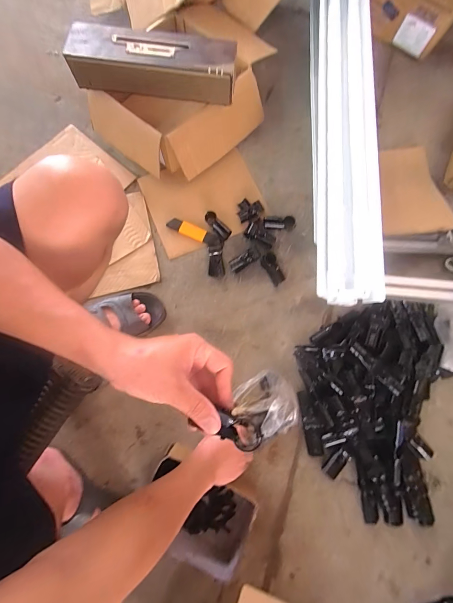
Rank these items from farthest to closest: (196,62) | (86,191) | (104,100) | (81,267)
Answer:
(104,100) → (196,62) → (81,267) → (86,191)

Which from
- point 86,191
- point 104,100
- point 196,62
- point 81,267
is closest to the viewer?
point 86,191

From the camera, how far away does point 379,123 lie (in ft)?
2.79

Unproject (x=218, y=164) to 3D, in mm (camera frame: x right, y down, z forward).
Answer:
(-22, -376, 780)

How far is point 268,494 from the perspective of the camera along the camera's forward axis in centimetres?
65.2

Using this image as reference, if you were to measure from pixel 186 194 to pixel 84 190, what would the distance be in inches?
18.12

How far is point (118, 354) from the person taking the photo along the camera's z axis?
0.990 ft

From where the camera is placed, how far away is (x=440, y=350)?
2.316ft

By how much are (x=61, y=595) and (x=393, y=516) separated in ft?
2.05

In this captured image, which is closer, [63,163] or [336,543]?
[63,163]

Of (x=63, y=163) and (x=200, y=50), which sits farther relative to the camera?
(x=200, y=50)

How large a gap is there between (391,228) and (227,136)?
0.49 metres

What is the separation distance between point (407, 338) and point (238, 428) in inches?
17.66

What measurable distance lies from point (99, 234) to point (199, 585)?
0.68m

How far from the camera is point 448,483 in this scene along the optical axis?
68.1 centimetres

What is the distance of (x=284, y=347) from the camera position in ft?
2.35

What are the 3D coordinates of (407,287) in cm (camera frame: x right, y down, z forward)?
(37.6, -3.3, 61.4)

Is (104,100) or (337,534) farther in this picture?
(104,100)

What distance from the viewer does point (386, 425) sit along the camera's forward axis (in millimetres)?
640

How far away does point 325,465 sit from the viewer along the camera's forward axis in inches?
25.74

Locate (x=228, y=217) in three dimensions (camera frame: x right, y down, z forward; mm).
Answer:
(6, -224, 762)

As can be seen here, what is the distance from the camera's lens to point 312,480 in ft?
2.15

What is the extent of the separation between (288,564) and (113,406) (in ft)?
1.57
